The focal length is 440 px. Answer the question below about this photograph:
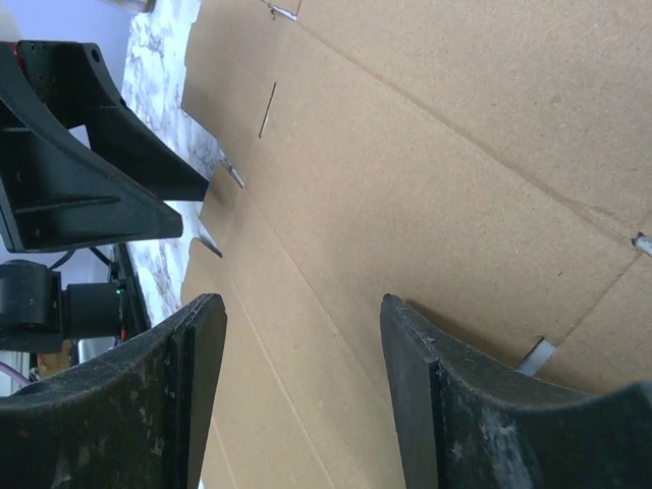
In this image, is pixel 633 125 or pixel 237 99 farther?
pixel 237 99

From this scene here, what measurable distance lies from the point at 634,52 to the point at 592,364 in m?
0.069

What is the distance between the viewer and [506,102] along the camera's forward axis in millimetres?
120

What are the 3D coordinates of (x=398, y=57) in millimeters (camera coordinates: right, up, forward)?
(25, 65, 153)

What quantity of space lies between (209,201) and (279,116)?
4.05 inches

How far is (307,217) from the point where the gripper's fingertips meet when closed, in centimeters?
6.0

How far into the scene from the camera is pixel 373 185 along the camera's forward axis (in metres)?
0.163

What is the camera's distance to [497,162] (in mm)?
122

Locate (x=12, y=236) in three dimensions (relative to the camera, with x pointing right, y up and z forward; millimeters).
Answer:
(-156, 4, 215)

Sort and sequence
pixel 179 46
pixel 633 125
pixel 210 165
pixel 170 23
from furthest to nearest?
1. pixel 170 23
2. pixel 179 46
3. pixel 210 165
4. pixel 633 125

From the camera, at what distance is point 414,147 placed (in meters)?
0.147

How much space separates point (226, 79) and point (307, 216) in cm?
13.2

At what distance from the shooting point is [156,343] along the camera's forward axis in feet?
0.313

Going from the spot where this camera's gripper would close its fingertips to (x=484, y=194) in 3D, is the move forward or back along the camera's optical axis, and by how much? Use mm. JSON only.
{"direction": "back", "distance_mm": 24}

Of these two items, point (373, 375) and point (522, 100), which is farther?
point (373, 375)

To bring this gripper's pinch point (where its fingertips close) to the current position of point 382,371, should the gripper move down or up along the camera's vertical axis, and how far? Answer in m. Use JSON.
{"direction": "down", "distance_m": 0.025}

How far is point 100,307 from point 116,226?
0.280 metres

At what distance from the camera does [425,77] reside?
143mm

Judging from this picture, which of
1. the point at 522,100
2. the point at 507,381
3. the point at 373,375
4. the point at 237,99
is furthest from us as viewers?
the point at 237,99

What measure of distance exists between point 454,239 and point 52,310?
438 mm

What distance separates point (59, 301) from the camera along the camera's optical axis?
17.55 inches

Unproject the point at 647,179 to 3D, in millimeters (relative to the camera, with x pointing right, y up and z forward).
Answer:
(67, 14, 93)

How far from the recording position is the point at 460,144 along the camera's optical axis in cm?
13.2

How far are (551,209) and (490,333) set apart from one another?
37 mm

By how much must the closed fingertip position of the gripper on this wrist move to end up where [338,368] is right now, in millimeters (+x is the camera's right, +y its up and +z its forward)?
(13, -30, 30)

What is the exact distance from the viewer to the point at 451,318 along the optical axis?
133mm

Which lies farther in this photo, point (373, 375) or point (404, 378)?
point (373, 375)
